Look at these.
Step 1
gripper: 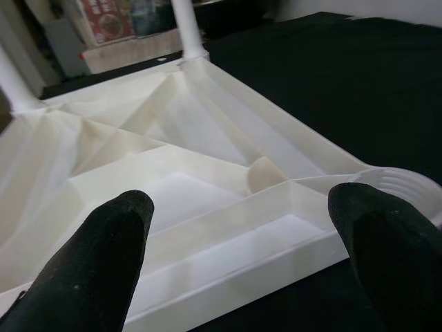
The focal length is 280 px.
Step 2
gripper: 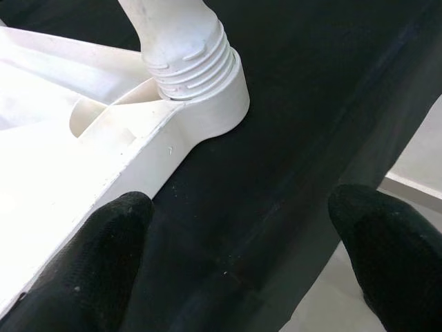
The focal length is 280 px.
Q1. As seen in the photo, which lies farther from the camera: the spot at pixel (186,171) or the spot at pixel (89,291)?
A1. Farther: the spot at pixel (186,171)

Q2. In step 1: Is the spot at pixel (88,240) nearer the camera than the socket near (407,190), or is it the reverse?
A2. Looks like the spot at pixel (88,240).

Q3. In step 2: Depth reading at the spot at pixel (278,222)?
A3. I'd say 180 mm.

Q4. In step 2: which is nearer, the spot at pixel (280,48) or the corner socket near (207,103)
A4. The corner socket near (207,103) is closer to the camera.

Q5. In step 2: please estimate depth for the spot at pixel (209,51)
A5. Approximately 169 mm.

